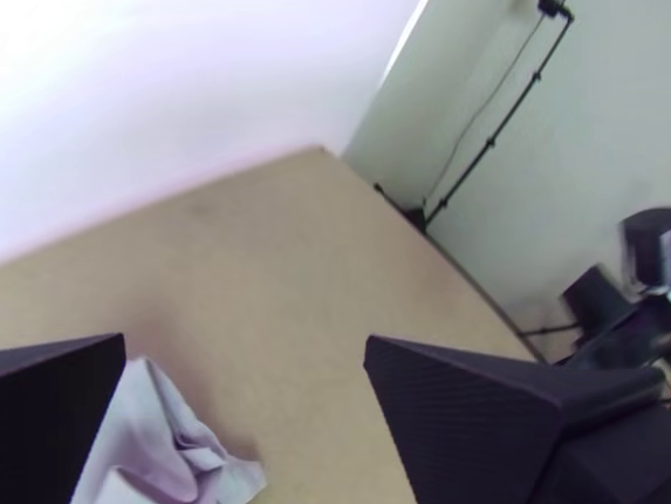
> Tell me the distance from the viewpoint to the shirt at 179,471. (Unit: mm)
It's 274 mm away.
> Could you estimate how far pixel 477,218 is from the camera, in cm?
178.0 cm, roughly.
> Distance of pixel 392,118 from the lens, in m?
It's about 1.105 m away.
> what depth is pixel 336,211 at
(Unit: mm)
It's 629 mm away.
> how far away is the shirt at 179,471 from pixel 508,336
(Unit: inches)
Looks like 22.2 in.
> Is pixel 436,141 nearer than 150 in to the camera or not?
Yes
